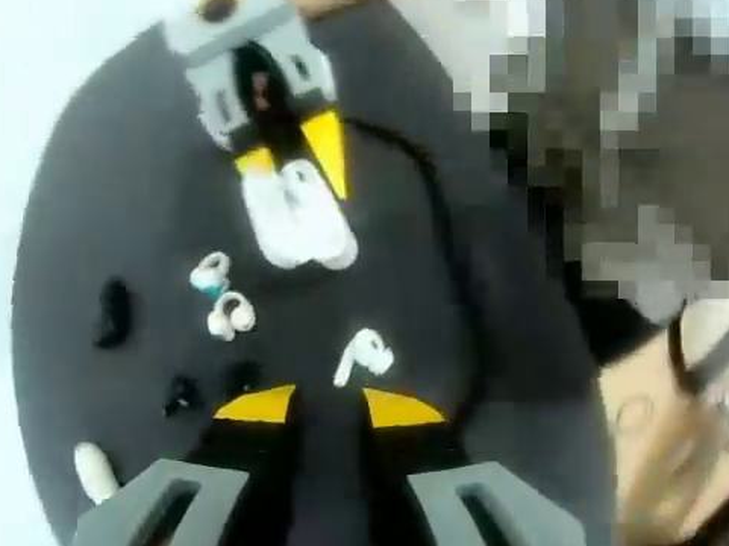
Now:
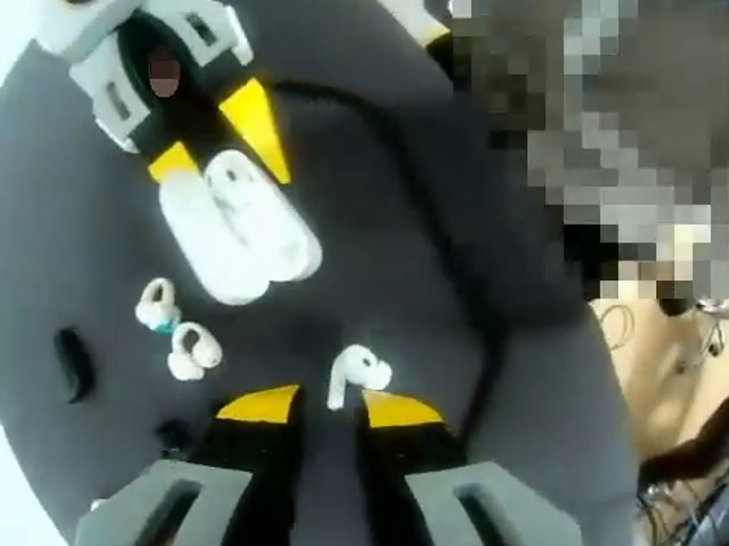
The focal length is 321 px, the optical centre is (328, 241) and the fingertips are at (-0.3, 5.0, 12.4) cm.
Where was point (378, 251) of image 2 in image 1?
[401, 257]
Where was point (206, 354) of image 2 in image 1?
[242, 319]
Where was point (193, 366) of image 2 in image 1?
[227, 327]
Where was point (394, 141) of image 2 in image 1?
[430, 179]
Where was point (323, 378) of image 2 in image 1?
[335, 356]
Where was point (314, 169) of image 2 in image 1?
[366, 190]
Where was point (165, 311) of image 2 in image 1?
[217, 278]
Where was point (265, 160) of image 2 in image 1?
[330, 176]
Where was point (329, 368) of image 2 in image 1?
[342, 347]
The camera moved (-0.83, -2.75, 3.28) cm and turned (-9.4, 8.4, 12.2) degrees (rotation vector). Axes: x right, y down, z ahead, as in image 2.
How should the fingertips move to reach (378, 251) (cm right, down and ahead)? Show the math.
In image 1: (401, 257)
Lens distortion: small
With the camera's turn undone = (401, 257) rotated by (9.4, -8.4, -12.2) degrees = (350, 194)
Shift in y = 194 - 251 = -57 px
Pixels from centre = 194 - 241 = -47 px
Depth = (focal length × move down - pixels from centre × move ahead) / shift = (321 × (-2.75) - (-47) × 3.28) / (-57) = (-882.75 - (-154.16)) / (-57) = -728.59 / (-57) = 12.8 cm
Right of the camera = (x - centre x) × depth / focal length = (378 - 328) × 12.8 / 321 = 2.0 cm
Down from the camera = (y - centre y) × depth / focal length = (251 - 241) × 12.8 / 321 = 0.4 cm
From the fingertips = (right, down, depth) - fingertips = (2.0, 0.4, 12.8) - (-0.3, 5.0, 12.4) = (2.3, -4.6, 0.4) cm
Between the fingers? no
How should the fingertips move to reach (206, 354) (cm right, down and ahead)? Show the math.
In image 1: (242, 319)
Lens distortion: too large to triangulate
Depth ≈ 13.5 cm
Right of the camera ≈ -5.7 cm
Down from the camera ≈ 5.2 cm
From the fingertips = (right, down, depth) - fingertips = (-5.7, 5.2, 13.5) - (-0.3, 5.0, 12.4) = (-5.4, 0.2, 1.1) cm
Between the fingers? no
